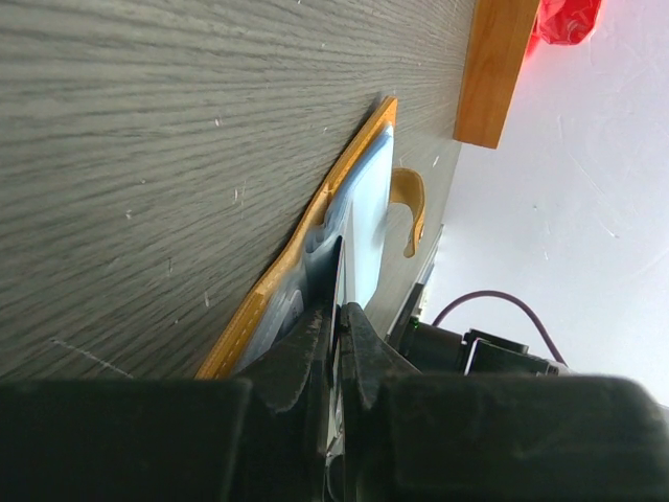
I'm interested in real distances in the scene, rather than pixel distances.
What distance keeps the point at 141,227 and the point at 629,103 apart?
714mm

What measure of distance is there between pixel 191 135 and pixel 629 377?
2.775 feet

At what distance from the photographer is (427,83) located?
0.26m

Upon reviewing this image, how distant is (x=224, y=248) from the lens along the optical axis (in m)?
0.09

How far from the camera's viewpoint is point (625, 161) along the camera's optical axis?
24.62 inches

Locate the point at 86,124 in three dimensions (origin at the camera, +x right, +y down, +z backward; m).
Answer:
(-0.030, -0.015, -0.054)

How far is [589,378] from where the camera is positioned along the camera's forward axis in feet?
0.11

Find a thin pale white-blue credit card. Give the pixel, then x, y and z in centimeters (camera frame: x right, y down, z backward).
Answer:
(372, 199), at (1.4, -1.9, -16.8)

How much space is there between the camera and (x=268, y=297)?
116 mm

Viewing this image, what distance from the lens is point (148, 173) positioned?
66 millimetres

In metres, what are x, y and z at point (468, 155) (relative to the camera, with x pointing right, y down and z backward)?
(0.208, -0.148, -0.698)

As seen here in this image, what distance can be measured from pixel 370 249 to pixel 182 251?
11.5 cm

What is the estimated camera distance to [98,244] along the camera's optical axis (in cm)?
6.1

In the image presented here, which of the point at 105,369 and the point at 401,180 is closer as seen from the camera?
the point at 105,369

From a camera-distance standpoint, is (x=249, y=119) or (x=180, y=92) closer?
(x=180, y=92)

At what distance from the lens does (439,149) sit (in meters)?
0.41

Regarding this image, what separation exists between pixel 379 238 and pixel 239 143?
0.12 metres
